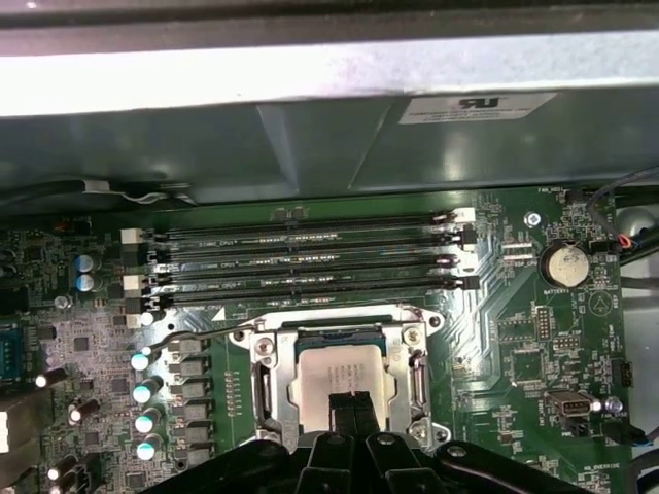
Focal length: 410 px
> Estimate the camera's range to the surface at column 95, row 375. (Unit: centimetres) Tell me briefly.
Measured from the camera, the surface at column 95, row 375 is 19.2 cm away.
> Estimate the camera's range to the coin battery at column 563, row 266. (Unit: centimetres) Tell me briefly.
Measured from the camera, the coin battery at column 563, row 266 is 19.5 cm away.
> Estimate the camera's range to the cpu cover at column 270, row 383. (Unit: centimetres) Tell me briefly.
Measured from the camera, the cpu cover at column 270, row 383 is 19.0 cm away.
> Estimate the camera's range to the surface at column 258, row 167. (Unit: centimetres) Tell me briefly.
Measured from the camera, the surface at column 258, row 167 is 13.8 cm away.
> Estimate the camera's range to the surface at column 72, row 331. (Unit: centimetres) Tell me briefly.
Measured from the camera, the surface at column 72, row 331 is 19.2 cm away.
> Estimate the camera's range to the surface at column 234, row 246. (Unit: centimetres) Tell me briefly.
Measured from the camera, the surface at column 234, row 246 is 19.4 cm away.
